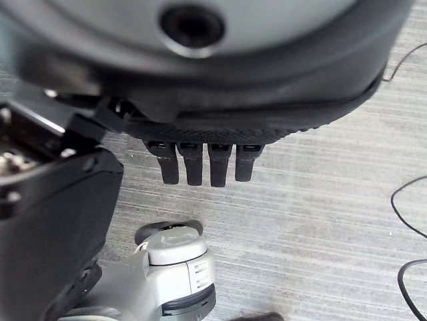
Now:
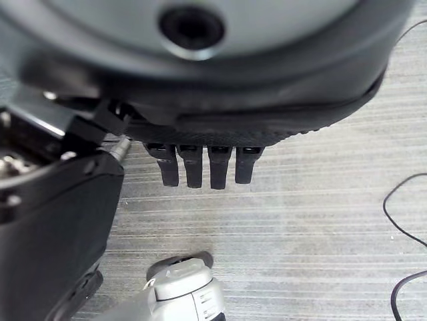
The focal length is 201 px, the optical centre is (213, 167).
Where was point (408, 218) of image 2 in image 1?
[410, 218]
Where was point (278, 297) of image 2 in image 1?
[270, 269]
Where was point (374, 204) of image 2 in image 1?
[382, 199]
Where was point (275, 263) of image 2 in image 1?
[273, 239]
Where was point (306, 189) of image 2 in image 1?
[319, 173]
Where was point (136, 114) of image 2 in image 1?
on the gripper
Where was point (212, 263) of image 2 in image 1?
[211, 229]
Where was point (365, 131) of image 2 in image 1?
[391, 125]
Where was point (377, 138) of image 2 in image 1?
[402, 135]
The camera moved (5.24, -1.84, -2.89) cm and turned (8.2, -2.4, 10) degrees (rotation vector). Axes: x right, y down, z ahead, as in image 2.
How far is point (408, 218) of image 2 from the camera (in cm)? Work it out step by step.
Match in image 1: (410, 218)
Lens distortion: small
Without the rotation = (410, 218) rotated by (-8.2, 2.4, -10) degrees = (444, 213)
Shift in x = 444 − 408 = 36 px
Pixels from centre = 444 − 213 = 231 px
Depth = (focal length × move right − pixels from centre × move ahead) ÷ shift = (201 × 5.24 − 231 × (-2.89)) ÷ 36 = (1053.24 − (-667.59)) ÷ 36 = 1720.83 ÷ 36 = 47.8 cm
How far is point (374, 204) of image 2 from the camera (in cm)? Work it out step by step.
Match in image 1: (382, 199)
Lens distortion: small
Without the rotation = (382, 199) rotated by (-8.2, 2.4, -10) degrees = (407, 198)
Shift in x = 407 − 374 = 33 px
Pixels from centre = 407 − 213 = 194 px
Depth = (focal length × move right − pixels from centre × move ahead) ÷ shift = (201 × 5.24 − 194 × (-2.89)) ÷ 33 = (1053.24 − (-560.66)) ÷ 33 = 1613.9 ÷ 33 = 48.9 cm
